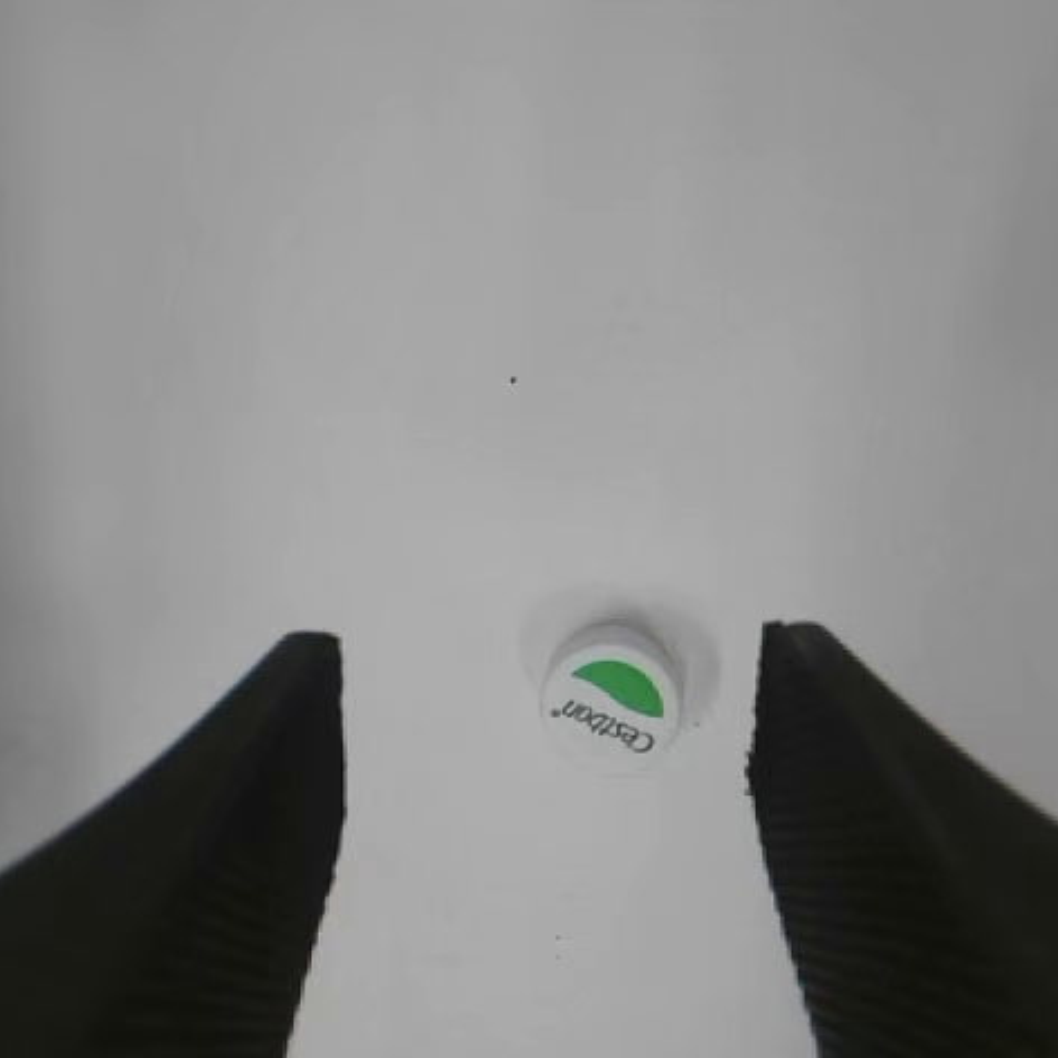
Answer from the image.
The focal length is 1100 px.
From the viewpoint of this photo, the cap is 0.238 meters away.
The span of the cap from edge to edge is 0.030 meters.
